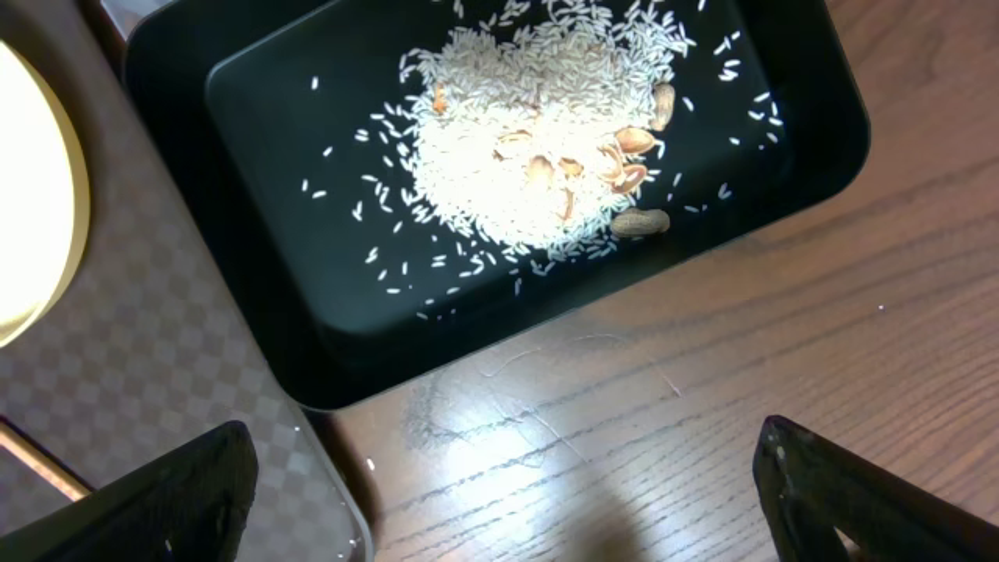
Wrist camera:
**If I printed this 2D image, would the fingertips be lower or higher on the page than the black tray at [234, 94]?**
Lower.

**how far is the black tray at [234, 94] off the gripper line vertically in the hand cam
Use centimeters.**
Up: 5.1 centimetres.

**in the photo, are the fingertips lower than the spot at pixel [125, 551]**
No.

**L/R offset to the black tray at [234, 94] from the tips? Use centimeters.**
Left: 13.1 centimetres.

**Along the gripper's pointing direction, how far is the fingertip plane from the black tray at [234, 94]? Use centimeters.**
19.4 centimetres.

